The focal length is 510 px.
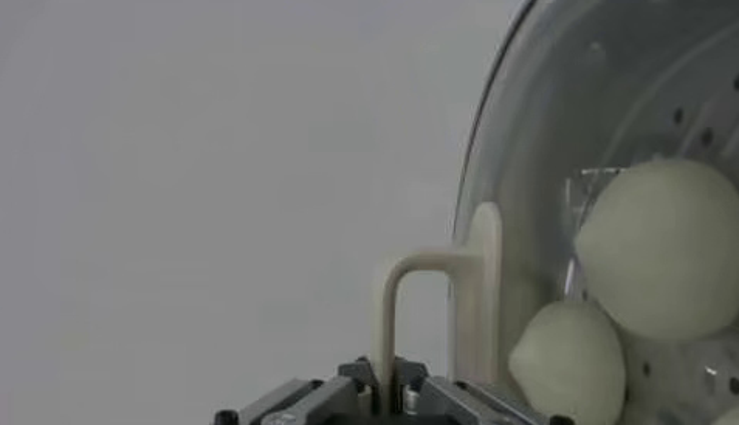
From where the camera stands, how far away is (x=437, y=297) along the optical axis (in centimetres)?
53.3

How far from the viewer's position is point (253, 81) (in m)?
0.500

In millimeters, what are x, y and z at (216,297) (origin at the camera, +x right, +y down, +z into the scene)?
(-157, 86, 514)

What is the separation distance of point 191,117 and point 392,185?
0.682 feet

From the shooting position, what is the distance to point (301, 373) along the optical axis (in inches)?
20.42

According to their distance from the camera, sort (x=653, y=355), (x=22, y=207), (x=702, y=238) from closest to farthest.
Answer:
(x=702, y=238), (x=653, y=355), (x=22, y=207)

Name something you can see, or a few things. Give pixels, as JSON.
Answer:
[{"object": "lid handle", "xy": [479, 303]}]

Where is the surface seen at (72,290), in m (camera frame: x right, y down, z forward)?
(-0.296, 0.078, 0.495)

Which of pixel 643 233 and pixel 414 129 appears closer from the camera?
pixel 643 233

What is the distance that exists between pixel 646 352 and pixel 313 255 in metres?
0.330

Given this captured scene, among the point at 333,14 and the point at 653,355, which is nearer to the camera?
the point at 653,355

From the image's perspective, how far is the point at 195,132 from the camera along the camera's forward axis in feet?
1.636

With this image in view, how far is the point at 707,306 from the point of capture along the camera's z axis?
0.195m

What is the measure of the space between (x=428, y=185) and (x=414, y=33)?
0.487 ft

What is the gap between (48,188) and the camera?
48.8 cm

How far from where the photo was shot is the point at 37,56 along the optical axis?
1.581ft

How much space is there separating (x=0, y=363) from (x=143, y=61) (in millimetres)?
331

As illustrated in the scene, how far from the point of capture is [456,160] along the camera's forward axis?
513 millimetres
